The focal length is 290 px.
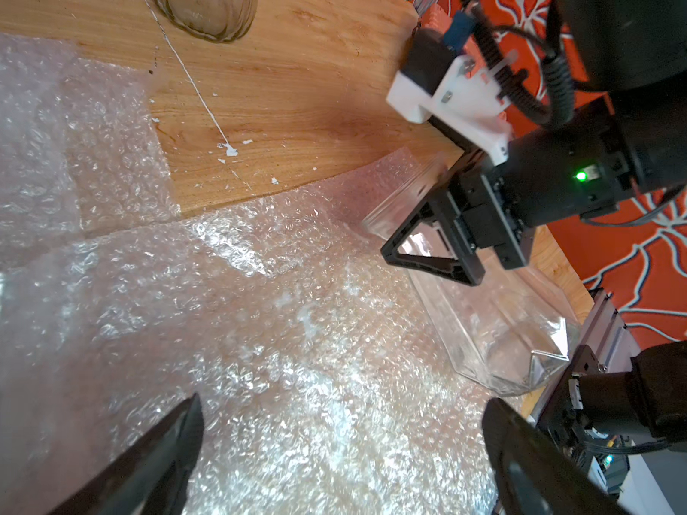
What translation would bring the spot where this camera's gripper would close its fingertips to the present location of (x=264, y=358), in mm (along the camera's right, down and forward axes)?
(-55, 17, 103)

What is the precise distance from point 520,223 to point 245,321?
0.193 meters

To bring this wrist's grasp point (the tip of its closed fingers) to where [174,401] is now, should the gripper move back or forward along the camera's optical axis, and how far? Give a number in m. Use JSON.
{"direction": "forward", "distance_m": 0.069}

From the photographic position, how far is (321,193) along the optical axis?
0.284 metres

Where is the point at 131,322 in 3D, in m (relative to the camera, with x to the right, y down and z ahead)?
(-0.123, 0.035, 0.169)

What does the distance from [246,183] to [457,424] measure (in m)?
0.272

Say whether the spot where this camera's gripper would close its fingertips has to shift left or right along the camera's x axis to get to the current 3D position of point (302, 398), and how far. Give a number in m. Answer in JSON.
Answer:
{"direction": "left", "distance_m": 0.029}

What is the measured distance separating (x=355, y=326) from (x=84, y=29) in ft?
1.017

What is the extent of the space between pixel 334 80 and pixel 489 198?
0.935ft

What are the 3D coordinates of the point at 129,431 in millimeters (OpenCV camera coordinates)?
(-111, 84, 152)

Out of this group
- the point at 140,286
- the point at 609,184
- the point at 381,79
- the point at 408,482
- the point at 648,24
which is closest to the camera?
the point at 648,24

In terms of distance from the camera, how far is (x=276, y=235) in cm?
24.0

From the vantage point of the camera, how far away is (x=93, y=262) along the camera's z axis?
0.170m

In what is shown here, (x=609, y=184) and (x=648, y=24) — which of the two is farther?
(x=609, y=184)

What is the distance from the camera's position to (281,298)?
22.2 centimetres

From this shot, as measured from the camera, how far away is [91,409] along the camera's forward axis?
14.8 cm

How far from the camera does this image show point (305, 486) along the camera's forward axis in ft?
0.605

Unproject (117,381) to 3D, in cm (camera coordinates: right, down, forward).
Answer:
(-12.1, 6.2, 15.7)

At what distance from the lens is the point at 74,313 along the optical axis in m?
0.158

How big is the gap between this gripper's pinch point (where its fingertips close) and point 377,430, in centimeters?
14.8

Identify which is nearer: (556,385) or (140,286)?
(140,286)

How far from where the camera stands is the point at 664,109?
0.131m

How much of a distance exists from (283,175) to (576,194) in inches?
8.65

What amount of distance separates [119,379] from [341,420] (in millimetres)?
139

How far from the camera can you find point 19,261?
0.154 m

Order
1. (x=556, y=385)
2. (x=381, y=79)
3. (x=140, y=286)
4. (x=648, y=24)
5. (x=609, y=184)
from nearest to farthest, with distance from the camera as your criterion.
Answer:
1. (x=648, y=24)
2. (x=609, y=184)
3. (x=140, y=286)
4. (x=556, y=385)
5. (x=381, y=79)

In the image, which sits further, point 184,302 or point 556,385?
point 556,385
